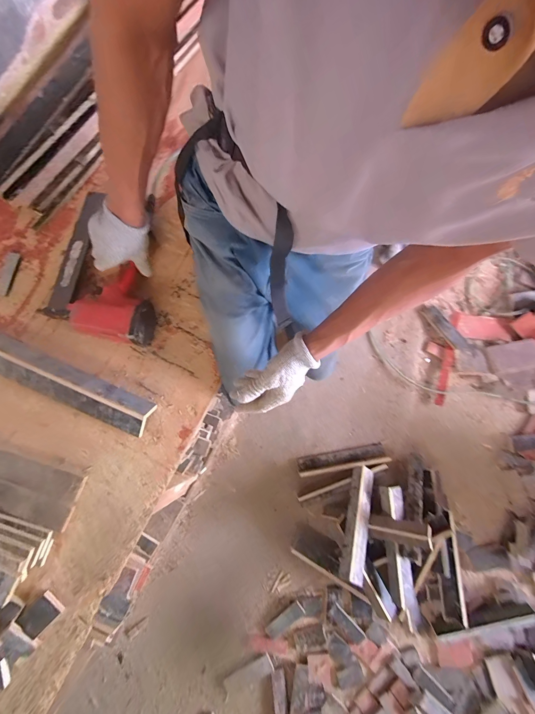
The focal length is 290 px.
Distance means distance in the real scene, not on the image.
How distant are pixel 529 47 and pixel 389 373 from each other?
1.359 m

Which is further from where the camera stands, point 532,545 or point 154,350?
point 532,545

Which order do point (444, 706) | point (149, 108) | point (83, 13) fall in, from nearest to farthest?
point (149, 108) → point (83, 13) → point (444, 706)

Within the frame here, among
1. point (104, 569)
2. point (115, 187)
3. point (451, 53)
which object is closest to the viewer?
point (451, 53)

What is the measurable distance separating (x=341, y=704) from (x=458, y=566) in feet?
2.239

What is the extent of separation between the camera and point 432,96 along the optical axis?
0.153 m

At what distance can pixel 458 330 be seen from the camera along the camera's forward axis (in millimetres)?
1429

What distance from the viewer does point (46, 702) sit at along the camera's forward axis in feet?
1.733

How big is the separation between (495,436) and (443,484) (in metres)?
0.393

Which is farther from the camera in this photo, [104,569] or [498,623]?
[498,623]

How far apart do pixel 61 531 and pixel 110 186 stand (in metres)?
0.620

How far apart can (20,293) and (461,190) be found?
822mm

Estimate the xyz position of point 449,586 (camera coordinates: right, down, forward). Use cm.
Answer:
(73.8, 92.7, 117.8)

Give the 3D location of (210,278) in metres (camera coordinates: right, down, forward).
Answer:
(-0.102, -0.139, 0.517)

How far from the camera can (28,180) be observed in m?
0.673

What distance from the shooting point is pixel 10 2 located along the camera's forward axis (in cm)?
70.7

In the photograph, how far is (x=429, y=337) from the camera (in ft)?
4.718

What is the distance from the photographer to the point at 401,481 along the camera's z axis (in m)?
1.195

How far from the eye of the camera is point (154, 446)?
2.004 feet

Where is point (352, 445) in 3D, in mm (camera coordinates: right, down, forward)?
(380, 397, 1307)

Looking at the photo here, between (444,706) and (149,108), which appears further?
(444,706)

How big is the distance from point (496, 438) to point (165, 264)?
5.536ft

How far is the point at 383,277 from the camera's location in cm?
42.2
